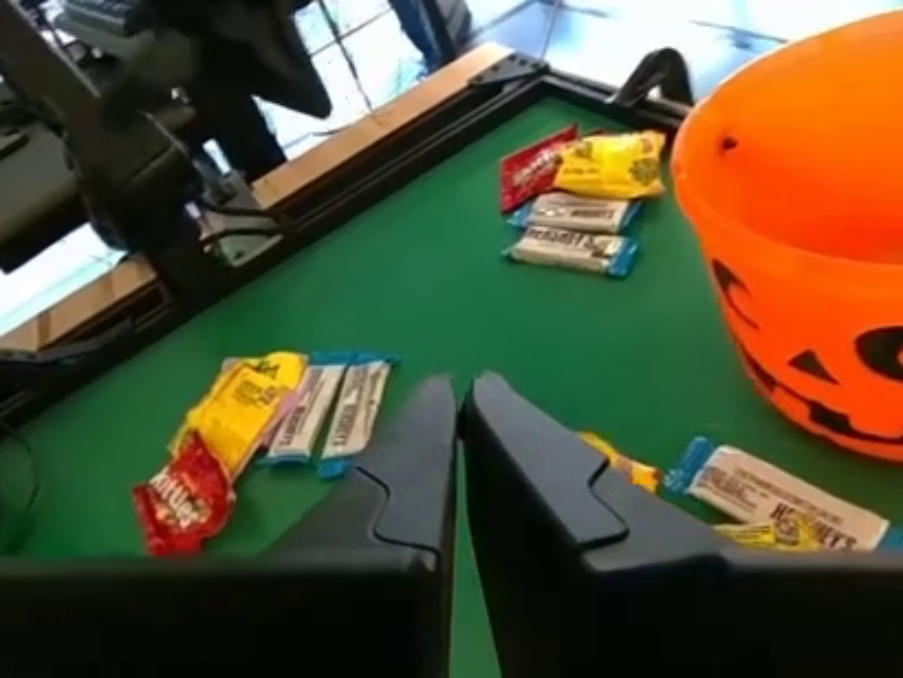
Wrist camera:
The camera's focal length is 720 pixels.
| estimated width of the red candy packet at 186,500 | 6.2 cm |
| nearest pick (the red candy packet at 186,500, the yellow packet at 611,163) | the red candy packet |
